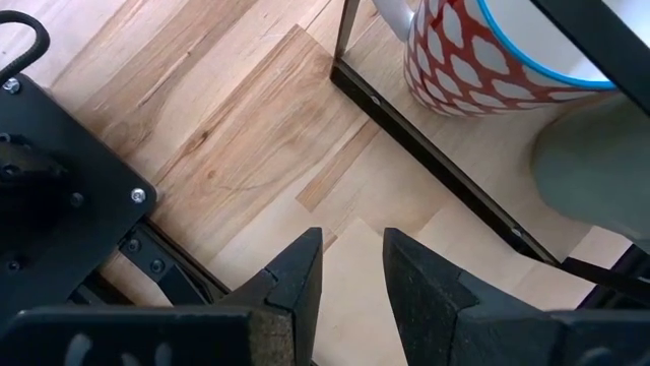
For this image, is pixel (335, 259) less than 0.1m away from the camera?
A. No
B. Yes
A

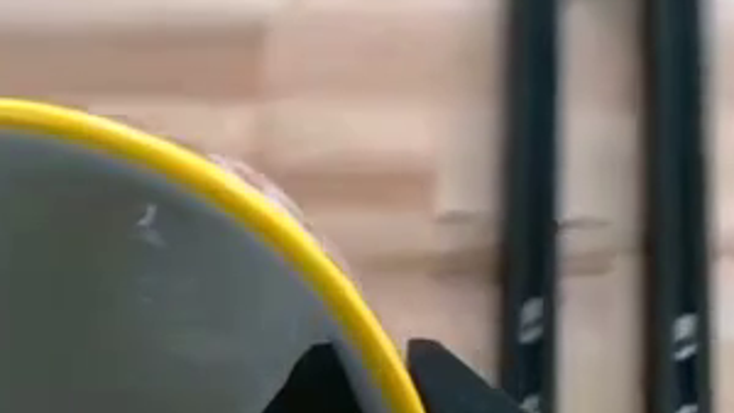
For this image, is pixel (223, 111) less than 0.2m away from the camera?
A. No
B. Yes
A

